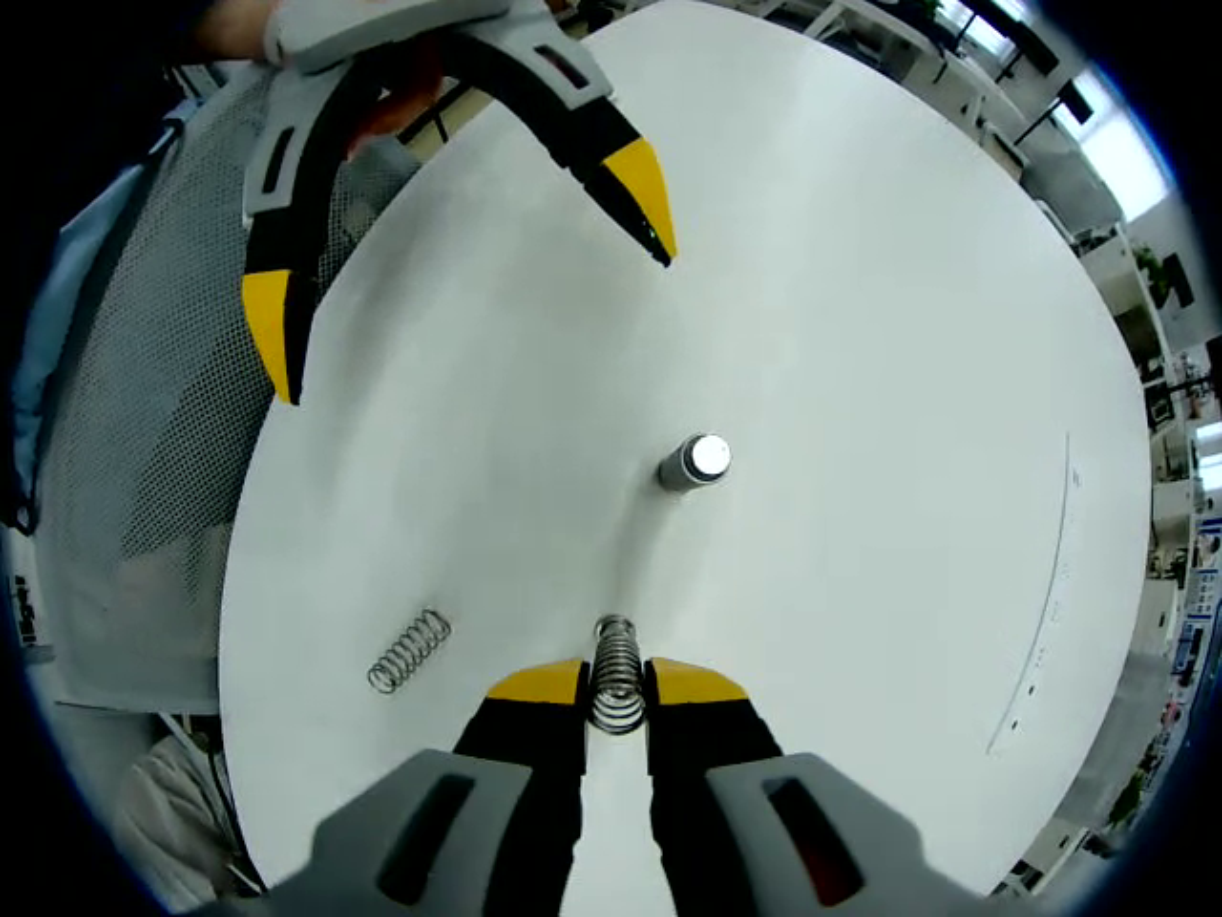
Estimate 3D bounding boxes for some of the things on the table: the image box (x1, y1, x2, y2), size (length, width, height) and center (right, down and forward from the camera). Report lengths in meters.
1. silver metal cylinder: [657, 434, 731, 493], [0.014, 0.013, 0.059], [0.028, 0.004, 0.146] m

